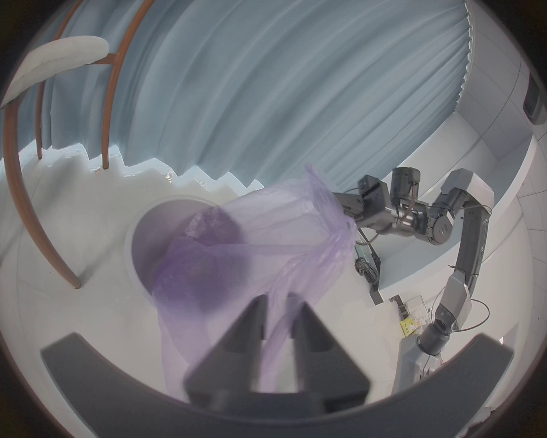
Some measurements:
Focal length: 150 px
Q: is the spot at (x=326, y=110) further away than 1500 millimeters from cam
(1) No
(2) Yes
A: 1
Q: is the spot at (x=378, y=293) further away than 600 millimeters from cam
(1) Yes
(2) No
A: 1
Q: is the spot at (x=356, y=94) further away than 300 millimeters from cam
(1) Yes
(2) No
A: 1
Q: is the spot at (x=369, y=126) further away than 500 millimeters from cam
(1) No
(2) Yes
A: 2
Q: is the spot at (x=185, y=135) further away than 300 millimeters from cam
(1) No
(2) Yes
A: 2
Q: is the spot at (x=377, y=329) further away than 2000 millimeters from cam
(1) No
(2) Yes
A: 1
